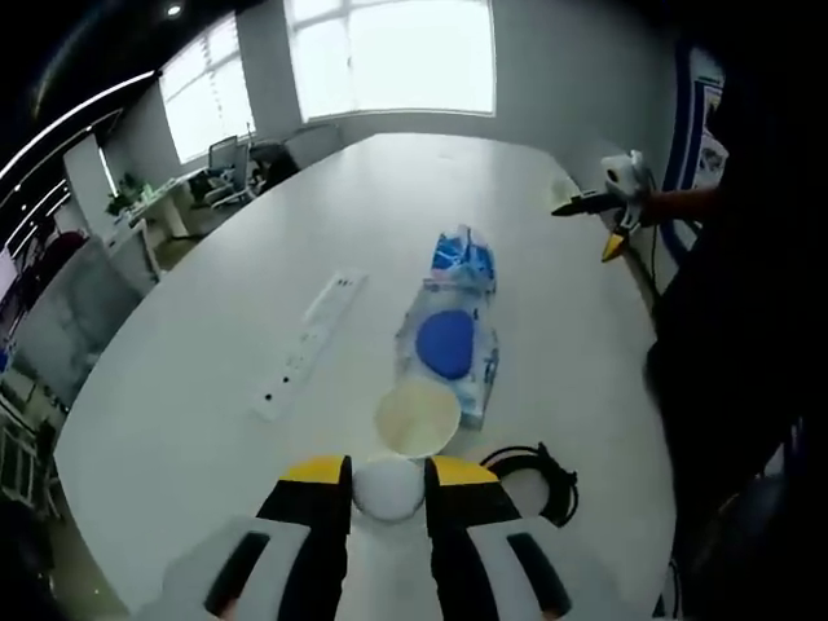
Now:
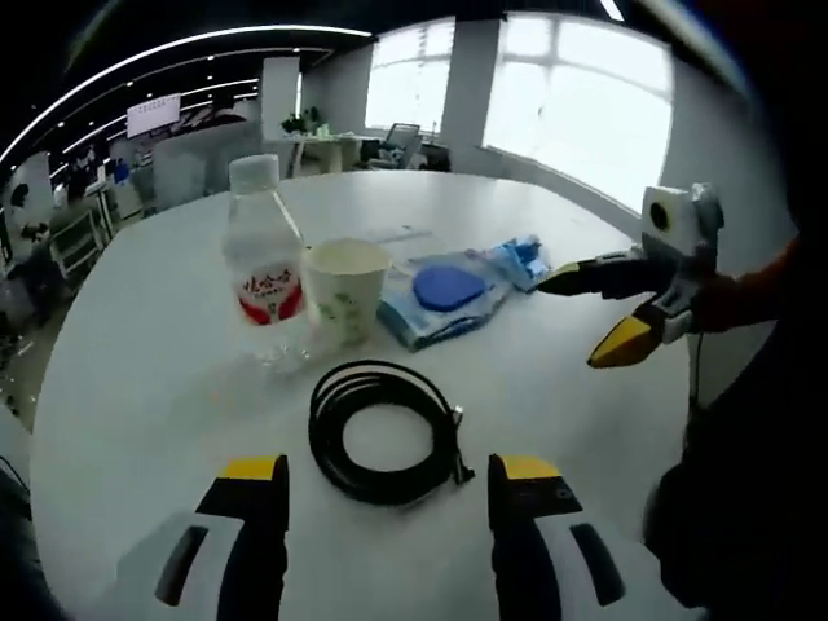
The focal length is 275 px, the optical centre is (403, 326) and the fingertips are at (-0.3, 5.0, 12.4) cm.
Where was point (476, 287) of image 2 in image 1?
[467, 325]
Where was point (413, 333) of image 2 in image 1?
[475, 417]
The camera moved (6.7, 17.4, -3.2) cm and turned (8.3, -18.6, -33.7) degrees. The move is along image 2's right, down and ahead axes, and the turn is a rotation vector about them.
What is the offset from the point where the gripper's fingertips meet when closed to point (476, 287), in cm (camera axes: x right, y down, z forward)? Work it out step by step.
In image 1: (467, 325)
Lens distortion: small
Without the rotation = (467, 325) rotated by (-8.3, 18.6, 33.7) degrees = (545, 436)
Parallax in y = 436 - 287 = 149 px
Pixels from centre = 436 - 326 = 110 px
Depth = (focal length * move down - pixels from centre * move ahead) / parallax = (275 * 17.4 - 110 * (-3.2)) / 149 = (4785 - (-352)) / 149 = 5137 / 149 = 34.5 cm
Right of the camera: about 9.5 cm
Down from the camera: about -5.0 cm
From the fingertips = (right, down, depth) - fingertips = (9.5, -5.0, 34.5) - (-0.3, 5.0, 12.4) = (9.8, -10.0, 22.1) cm
Between the fingers? no
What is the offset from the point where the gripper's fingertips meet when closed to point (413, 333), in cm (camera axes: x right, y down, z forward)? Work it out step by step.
In image 1: (475, 417)
Lens distortion: small
Without the rotation = (475, 417) rotated by (-8.3, 18.6, 33.7) degrees = (494, 535)
Parallax in y = 535 - 333 = 202 px
Pixels from centre = 535 - 326 = 209 px
Depth = (focal length * move down - pixels from centre * move ahead) / parallax = (275 * 17.4 - 209 * (-3.2)) / 202 = (4785 - (-668.8)) / 202 = 5453.8 / 202 = 27.0 cm
Right of the camera = (x - centre x) * depth / focal length = (413 - 403) * 27.0 / 275 = 1.0 cm
Down from the camera = (y - centre y) * depth / focal length = (333 - 326) * 27.0 / 275 = 0.7 cm
From the fingertips = (right, down, depth) - fingertips = (1.0, 0.7, 27.0) - (-0.3, 5.0, 12.4) = (1.3, -4.3, 14.6) cm
Between the fingers? no
